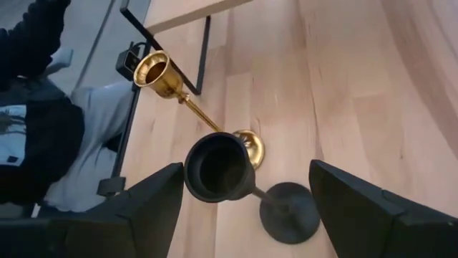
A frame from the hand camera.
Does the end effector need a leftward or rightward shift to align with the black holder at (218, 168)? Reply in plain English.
Relative to my fingers, the black holder at (218, 168) is on my left.
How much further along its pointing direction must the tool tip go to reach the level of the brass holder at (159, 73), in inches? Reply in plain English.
Depth-wise, along the approach, the brass holder at (159, 73) lies in front of the fingers by 3.5 inches.
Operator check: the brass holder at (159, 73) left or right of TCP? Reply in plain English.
The brass holder at (159, 73) is positioned to the gripper's left.
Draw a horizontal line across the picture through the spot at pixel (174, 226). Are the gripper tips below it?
No.
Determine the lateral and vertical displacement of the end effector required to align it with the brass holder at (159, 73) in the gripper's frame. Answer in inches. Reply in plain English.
Aligning the claw with the brass holder at (159, 73) in gripper coordinates takes 2.5 inches to the left and 1.3 inches up.
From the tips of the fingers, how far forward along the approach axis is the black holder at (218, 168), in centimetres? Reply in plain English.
Measured along the approach axis, the fingertips are short of the black holder at (218, 168) by 1.6 centimetres.
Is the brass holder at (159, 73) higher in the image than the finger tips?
Yes.
